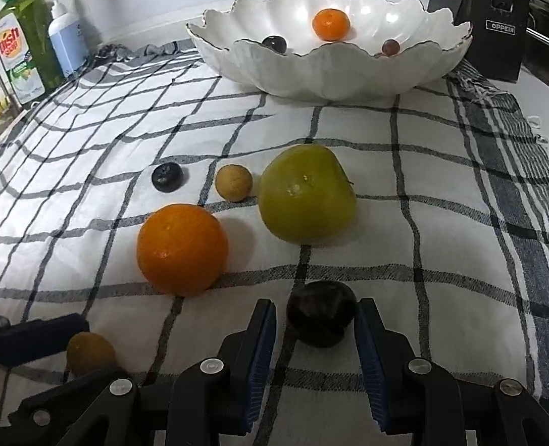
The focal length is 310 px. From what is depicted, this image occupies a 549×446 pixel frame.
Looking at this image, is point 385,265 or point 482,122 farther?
point 482,122

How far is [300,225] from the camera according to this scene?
13.7cm

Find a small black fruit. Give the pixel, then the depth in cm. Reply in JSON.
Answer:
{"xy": [167, 178], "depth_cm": 19.8}

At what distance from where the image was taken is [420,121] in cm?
21.9

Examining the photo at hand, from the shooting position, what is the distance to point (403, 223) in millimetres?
158

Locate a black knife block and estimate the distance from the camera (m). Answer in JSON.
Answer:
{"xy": [508, 22], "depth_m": 0.219}

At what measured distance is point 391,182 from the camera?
18.0 cm

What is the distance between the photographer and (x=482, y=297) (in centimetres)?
12.4

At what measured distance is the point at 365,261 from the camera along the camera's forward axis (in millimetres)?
147

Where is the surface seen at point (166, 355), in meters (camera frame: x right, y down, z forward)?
(-0.052, 0.061, 0.130)

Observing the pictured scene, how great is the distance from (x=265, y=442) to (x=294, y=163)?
0.393 feet

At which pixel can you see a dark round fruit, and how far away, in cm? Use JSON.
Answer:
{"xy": [322, 313], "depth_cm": 11.2}

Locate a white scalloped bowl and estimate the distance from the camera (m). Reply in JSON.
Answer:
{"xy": [291, 70], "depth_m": 0.198}

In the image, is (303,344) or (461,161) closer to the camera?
(303,344)

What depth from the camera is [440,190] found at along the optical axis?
0.561 feet

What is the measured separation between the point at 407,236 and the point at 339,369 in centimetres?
7.8

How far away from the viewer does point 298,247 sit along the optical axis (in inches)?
6.26

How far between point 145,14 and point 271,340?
556 mm

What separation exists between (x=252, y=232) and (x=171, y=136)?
0.134 m

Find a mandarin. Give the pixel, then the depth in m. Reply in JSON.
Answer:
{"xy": [331, 23], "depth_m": 0.316}

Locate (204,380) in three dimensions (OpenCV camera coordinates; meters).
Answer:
(-0.020, 0.041, 0.074)

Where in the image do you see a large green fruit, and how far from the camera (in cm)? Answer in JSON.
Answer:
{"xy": [307, 193], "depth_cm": 13.2}
